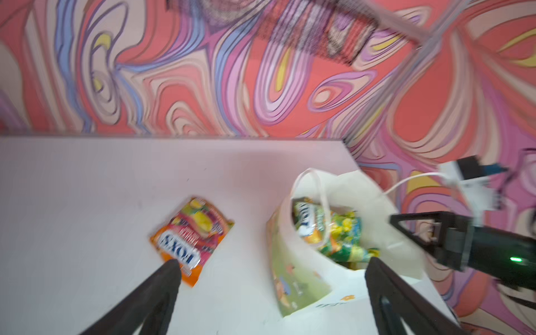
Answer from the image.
If you were moving the orange packet seen at (187, 240) instead, would you move it left or right, as the camera sees it, to put it dead centre?
right
To look directly at the orange packet seen at (187, 240), should a person facing the camera head-on turn left or right?
right
